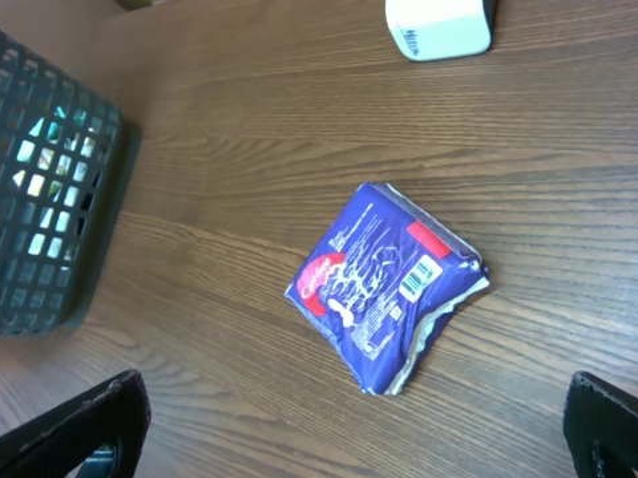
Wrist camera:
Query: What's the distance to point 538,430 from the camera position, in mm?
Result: 288 mm
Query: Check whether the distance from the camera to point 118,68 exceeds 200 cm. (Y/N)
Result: N
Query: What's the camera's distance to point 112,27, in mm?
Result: 885 mm
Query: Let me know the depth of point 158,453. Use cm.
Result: 50.4 cm
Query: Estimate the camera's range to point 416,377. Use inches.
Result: 13.8 in
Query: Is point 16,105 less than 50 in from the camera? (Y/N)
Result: Y
